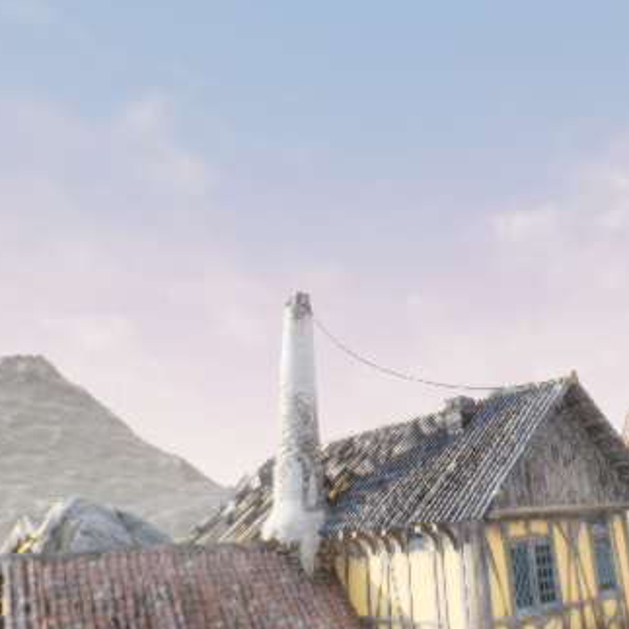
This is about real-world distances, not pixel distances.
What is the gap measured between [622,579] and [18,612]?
12.5 meters

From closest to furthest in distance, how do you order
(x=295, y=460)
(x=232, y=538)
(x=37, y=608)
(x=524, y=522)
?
(x=37, y=608) → (x=524, y=522) → (x=295, y=460) → (x=232, y=538)

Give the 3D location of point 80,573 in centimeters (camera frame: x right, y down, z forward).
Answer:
(-420, 490, 1277)

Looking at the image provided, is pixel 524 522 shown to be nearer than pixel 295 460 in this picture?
Yes

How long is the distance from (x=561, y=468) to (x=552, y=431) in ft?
2.81

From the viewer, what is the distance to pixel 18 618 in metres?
11.5

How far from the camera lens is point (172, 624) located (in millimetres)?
12347

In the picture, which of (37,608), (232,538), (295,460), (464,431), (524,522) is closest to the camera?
(37,608)

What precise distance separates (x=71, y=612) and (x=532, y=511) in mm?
8815

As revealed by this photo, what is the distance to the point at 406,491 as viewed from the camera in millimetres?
13881

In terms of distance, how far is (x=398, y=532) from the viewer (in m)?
13.3

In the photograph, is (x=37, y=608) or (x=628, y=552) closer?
(x=37, y=608)

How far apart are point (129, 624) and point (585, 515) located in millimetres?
9838

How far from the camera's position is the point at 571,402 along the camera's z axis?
46.5 feet

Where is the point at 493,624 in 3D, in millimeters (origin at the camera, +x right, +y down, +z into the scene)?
(3455, 5874, 11408)

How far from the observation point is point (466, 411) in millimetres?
15061

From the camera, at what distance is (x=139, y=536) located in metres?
22.0

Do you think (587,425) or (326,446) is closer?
(587,425)

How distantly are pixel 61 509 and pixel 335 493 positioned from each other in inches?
359

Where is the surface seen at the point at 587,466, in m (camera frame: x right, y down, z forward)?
(6.60, 3.69, 14.06)

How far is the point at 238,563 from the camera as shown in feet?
47.1

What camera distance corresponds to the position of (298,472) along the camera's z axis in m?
15.8

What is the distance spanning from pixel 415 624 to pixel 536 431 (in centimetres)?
464
